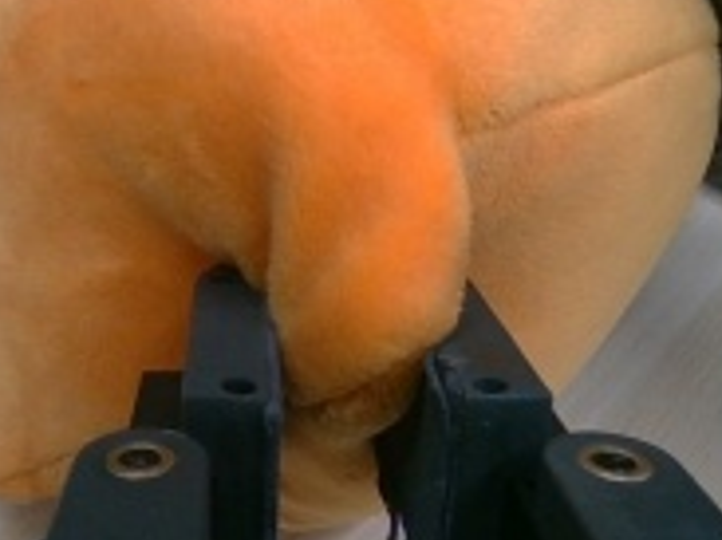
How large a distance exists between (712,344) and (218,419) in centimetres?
17.9

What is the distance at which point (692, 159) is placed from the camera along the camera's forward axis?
12.9 cm

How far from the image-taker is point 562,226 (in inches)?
4.21

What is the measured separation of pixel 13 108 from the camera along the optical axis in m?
0.091

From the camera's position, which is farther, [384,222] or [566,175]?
[566,175]

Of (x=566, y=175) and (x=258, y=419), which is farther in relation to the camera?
(x=566, y=175)

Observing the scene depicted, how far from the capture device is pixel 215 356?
0.081 meters

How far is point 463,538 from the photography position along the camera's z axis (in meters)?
0.080

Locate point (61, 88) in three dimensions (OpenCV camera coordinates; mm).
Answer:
(-33, -20, 92)

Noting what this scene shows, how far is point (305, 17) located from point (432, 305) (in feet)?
0.127

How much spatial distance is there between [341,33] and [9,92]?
3.8 cm

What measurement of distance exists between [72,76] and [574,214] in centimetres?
6.4

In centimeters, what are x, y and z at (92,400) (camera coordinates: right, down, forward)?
(-3.7, 1.8, 11.3)

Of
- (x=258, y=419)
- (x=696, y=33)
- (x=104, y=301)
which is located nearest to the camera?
(x=258, y=419)

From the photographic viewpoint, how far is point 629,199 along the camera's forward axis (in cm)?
12.1

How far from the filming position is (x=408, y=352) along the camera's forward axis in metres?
0.085

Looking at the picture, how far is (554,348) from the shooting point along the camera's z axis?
11.6cm
